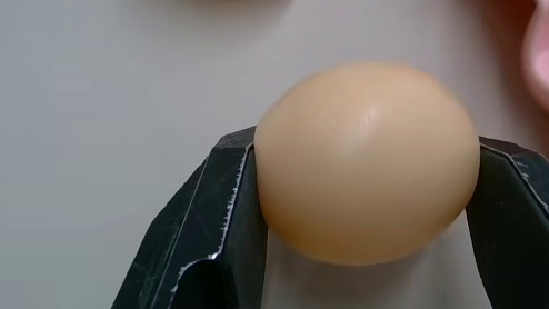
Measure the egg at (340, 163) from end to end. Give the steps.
Actual span ≈ 4.1 cm
Endpoints: (257, 163), (478, 163)
Apparent span = 478 − 257 = 221 px
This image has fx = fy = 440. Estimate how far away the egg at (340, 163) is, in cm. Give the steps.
Distance from the camera = focal length × actual span / apparent span = 440 × 4.1 / 221 = 8.2 cm
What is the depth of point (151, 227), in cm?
6.5
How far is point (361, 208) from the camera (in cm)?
7.4
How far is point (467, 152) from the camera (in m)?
0.081
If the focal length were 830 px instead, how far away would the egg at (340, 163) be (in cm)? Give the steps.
Distance from the camera = focal length × actual span / apparent span = 830 × 4.1 / 221 = 15.4 cm
